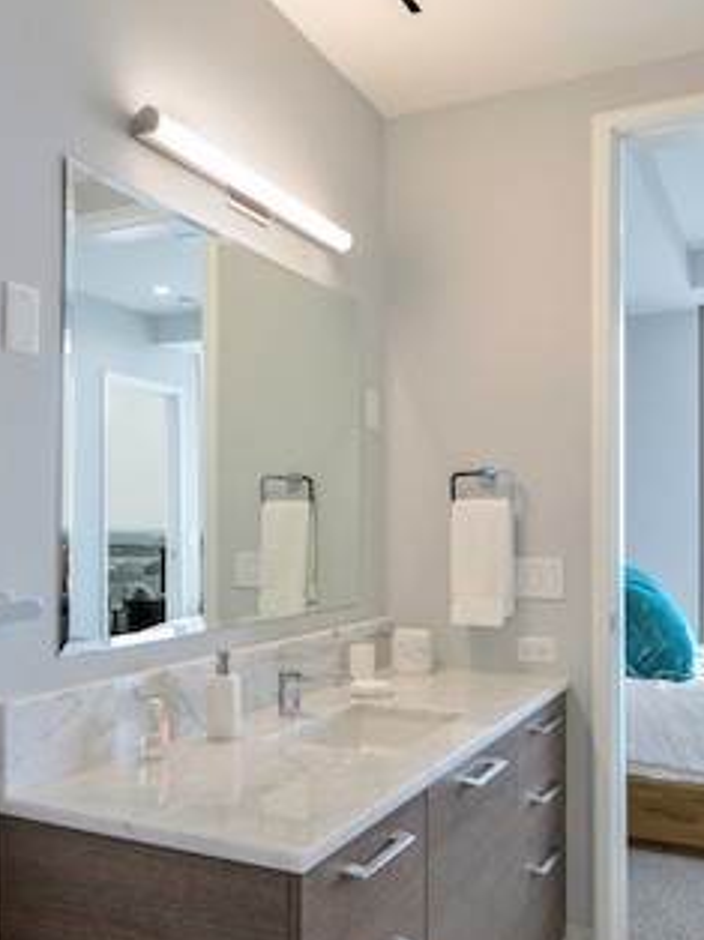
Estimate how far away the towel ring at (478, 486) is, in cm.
246.3
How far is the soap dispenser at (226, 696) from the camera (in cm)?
169.6
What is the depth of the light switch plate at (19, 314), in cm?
139.6
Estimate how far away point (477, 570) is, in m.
2.371
